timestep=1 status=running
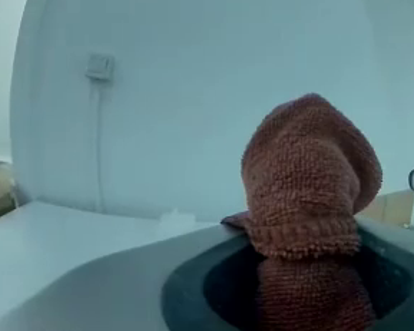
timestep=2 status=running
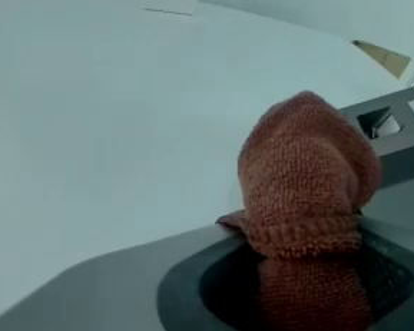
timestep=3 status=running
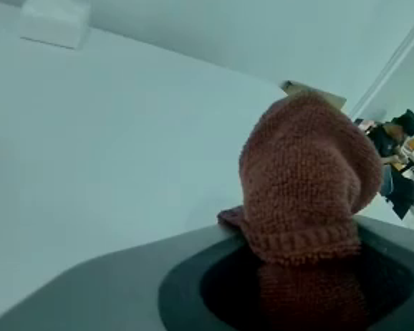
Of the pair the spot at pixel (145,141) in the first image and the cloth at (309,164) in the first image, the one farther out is the spot at pixel (145,141) in the first image.
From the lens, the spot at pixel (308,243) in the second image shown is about 2.7 inches away.
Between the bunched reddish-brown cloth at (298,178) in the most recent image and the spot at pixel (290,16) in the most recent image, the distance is 27.8 inches.
